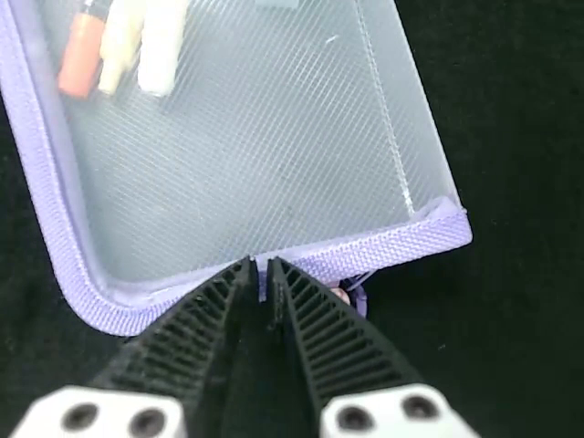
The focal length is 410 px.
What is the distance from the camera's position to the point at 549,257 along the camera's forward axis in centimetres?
18.0

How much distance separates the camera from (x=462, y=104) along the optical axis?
18.3 centimetres

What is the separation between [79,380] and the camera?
162mm

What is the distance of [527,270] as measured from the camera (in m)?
0.179

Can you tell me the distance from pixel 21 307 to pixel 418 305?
16.0 centimetres

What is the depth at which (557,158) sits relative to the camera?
0.183 m

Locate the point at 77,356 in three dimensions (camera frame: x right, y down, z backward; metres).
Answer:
(-0.082, 0.055, -0.162)

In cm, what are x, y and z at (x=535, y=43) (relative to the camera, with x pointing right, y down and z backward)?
(11.2, -7.8, -18.6)

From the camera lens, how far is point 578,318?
0.584ft

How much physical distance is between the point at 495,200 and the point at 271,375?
0.398 ft

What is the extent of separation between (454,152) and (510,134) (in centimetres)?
2.7

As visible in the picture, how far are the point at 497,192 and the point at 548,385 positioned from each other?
0.279ft

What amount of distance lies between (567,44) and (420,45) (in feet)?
0.223

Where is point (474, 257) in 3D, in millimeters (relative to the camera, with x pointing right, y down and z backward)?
(80, 18, -178)

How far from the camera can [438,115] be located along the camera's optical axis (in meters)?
0.181

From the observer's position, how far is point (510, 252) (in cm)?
17.9

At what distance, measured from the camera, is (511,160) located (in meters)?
0.183
